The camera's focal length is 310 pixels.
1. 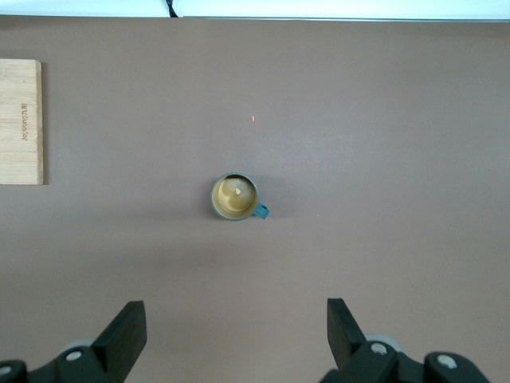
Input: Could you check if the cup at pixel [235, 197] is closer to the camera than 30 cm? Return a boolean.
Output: False
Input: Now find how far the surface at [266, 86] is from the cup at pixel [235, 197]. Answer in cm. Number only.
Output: 22.5
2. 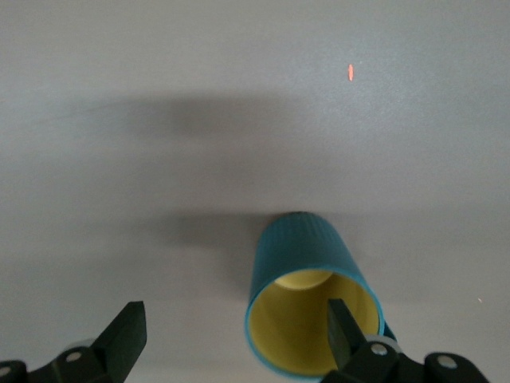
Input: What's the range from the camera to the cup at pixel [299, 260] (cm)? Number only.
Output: 18.9
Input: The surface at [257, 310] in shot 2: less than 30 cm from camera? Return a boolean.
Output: True
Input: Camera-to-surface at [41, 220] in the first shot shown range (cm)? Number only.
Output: 61.5
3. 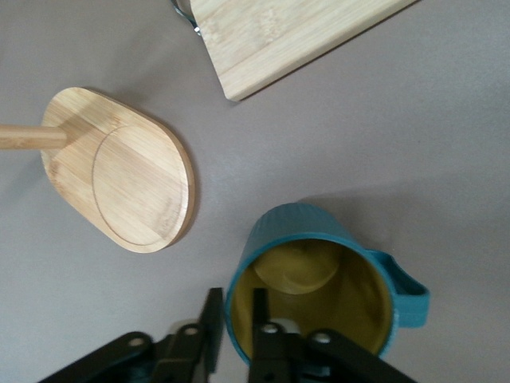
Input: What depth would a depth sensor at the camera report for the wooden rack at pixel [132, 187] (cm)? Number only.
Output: 29.2
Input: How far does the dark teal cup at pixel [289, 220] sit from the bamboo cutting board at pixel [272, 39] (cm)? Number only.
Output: 12.7
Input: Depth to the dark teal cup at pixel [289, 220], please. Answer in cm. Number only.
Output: 17.8
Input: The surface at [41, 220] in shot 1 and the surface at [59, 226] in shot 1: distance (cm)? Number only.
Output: 3.9
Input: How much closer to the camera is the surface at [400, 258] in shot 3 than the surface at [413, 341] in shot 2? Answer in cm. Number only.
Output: 7.5
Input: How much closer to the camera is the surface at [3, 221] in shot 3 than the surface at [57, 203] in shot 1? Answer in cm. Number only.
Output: 19.3
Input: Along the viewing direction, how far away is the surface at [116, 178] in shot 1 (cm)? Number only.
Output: 61.1
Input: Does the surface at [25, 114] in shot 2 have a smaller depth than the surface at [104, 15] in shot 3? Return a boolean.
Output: True
